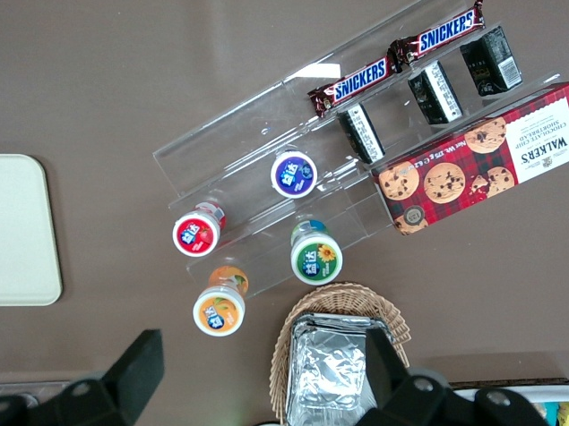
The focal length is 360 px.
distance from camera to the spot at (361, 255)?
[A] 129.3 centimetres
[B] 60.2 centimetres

B

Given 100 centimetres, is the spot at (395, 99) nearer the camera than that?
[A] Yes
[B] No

A

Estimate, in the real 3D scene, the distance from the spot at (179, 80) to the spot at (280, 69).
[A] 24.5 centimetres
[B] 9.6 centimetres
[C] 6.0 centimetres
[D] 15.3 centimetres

D

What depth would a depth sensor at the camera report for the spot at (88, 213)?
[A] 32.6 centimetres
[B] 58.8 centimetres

B

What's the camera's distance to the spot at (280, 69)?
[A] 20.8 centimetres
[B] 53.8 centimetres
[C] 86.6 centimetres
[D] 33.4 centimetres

B

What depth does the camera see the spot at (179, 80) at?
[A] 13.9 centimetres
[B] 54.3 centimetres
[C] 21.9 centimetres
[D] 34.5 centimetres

B

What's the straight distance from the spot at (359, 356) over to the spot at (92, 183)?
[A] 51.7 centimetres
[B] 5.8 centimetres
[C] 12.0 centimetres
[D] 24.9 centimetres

A

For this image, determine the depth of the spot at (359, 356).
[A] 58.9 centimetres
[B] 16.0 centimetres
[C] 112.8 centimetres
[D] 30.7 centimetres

A

